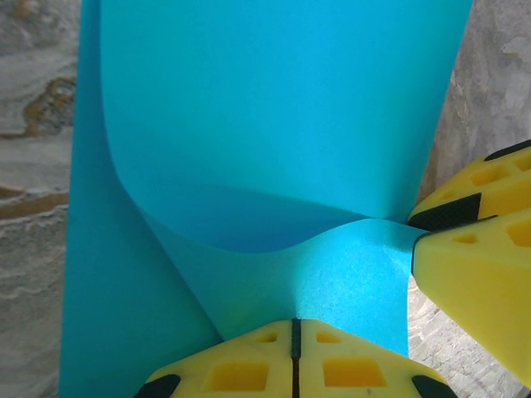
In tool coordinates, the vertical delta from the gripper's pointing axis to the paper at column 269, row 127 is 5.6 cm up.
The distance between the lens and the paper at column 269, row 127 is 7.2 cm.
The side-to-side move that centers the gripper on the paper at column 269, row 127 is 0.6 cm to the left.
